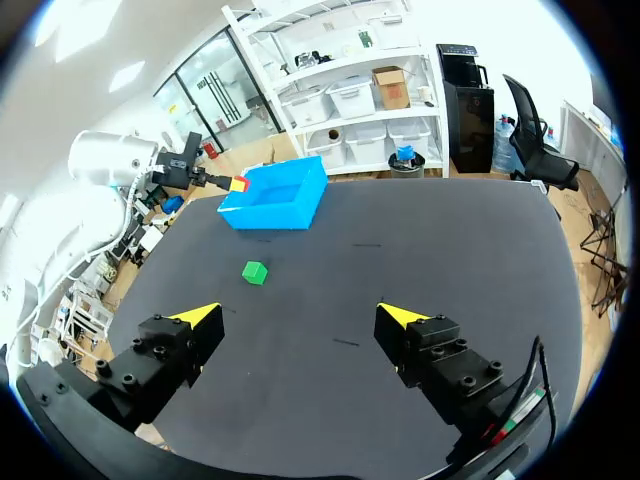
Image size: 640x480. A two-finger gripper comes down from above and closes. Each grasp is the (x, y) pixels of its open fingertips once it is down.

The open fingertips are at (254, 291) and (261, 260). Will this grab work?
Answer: Yes

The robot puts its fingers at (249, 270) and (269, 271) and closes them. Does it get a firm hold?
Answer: Yes

